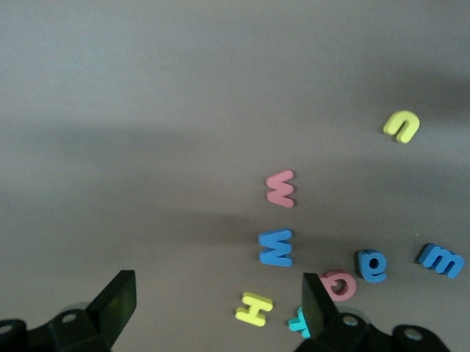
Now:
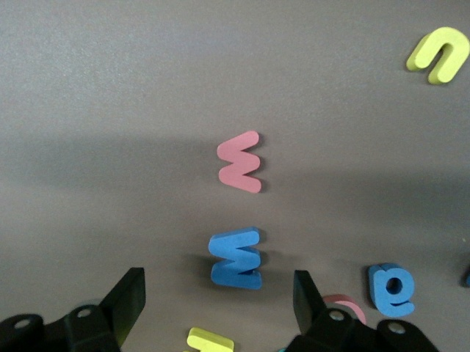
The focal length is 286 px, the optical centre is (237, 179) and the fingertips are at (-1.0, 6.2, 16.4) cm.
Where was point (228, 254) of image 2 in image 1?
[271, 245]
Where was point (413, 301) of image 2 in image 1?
[385, 273]
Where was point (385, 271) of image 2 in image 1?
[368, 254]
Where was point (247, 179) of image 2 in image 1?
[284, 199]
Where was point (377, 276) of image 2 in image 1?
[364, 257]
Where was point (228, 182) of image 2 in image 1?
[273, 201]
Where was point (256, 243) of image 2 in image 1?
[289, 238]
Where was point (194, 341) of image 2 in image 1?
[247, 300]
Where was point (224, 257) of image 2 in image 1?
[268, 247]
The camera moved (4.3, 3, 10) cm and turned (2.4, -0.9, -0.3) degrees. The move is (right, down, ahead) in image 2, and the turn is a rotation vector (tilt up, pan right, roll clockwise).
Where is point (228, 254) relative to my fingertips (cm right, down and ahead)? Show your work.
Match in image 1: (271, 245)
Lens distortion: small
With the camera's turn undone = (271, 245) rotated by (-2.4, 0.9, 0.3) degrees = (276, 258)
Disparity in x = 276 − 228 = 48 px
Pixels from centre = 276 − 237 = 39 px
Depth = (focal length × move right − pixels from centre × move ahead) / disparity = (286 × 4.3 − 39 × 10) / 48 = (1229.8 − 390) / 48 = 839.8 / 48 = 17.5 cm
Right of the camera = (x − centre x) × depth / focal length = (228 − 237) × 17.5 / 286 = -0.6 cm
Down from the camera = (y − centre y) × depth / focal length = (254 − 179) × 17.5 / 286 = 4.6 cm
Offset = (right, down, depth) − fingertips = (-0.6, 4.6, 17.5) − (-1.0, 6.2, 16.4) = (0.4, -1.6, 1.1) cm
Between the fingers? maybe
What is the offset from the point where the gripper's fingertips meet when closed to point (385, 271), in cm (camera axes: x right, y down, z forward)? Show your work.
Match in image 1: (368, 254)
Lens distortion: small, but there's too little parallax to triangulate reliably
Depth ≈ 17.0 cm
Right of the camera ≈ 8.9 cm
Down from the camera ≈ 5.6 cm
Offset = (right, down, depth) − fingertips = (8.9, 5.6, 17.0) − (-1.0, 6.2, 16.4) = (9.9, -0.6, 0.6) cm
Between the fingers? no
